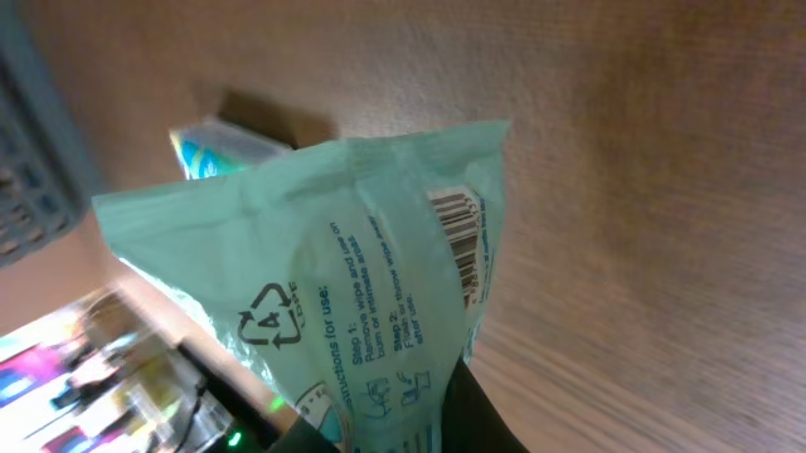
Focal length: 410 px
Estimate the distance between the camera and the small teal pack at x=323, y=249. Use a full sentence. The estimated depth of the small teal pack at x=323, y=249 from the camera is 7 cm.
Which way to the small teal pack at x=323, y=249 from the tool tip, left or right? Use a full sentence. In the photo, the small teal pack at x=323, y=249 is found to the left of the gripper.
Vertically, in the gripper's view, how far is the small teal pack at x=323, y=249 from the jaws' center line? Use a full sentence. From the hand camera's perspective, the small teal pack at x=323, y=249 is offset from the gripper centerline by 4 cm up.
